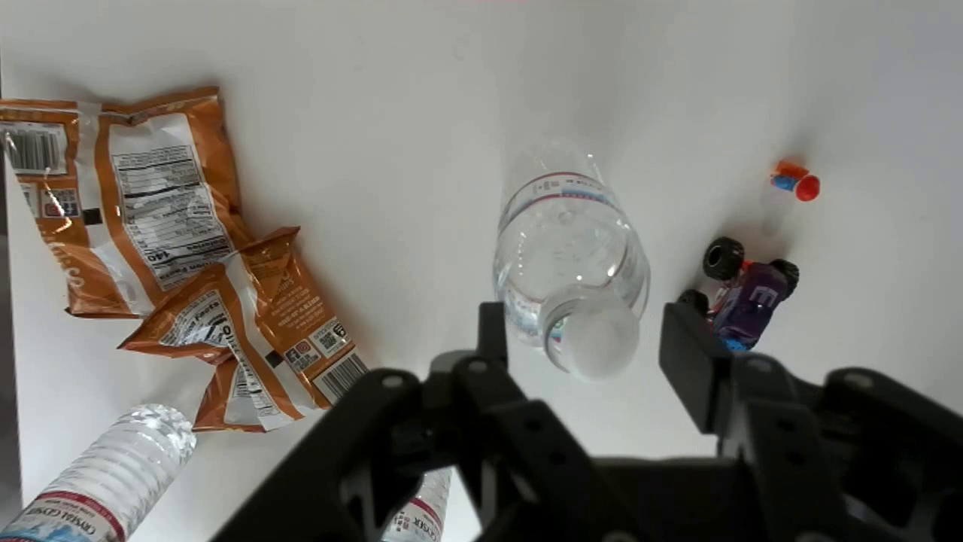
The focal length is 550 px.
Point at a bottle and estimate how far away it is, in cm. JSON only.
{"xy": [569, 272], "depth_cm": 20.3}
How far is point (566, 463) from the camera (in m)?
0.087
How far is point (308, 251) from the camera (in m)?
0.377
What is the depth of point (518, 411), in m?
0.101
